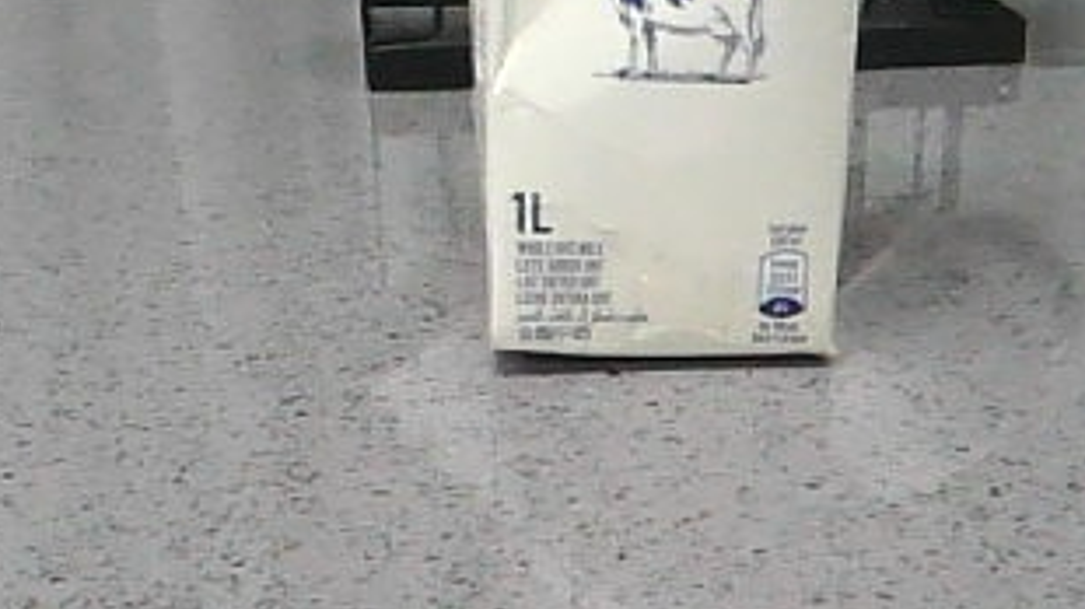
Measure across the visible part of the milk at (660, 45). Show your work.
Actual span ≈ 7.2 cm
Opposite edges: (477, 45), (852, 45)
Span in pixels = 852 - 477 = 375 px
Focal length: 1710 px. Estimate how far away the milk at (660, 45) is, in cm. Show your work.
Distance from the camera = focal length × actual span / span in pixels = 1710 × 7.2 / 375 = 32.8 cm
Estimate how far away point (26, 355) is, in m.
0.375
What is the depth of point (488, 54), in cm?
33.1
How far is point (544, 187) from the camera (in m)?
0.340
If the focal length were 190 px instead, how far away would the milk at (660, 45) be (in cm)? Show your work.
Distance from the camera = focal length × actual span / span in pixels = 190 × 7.2 / 375 = 3.6 cm
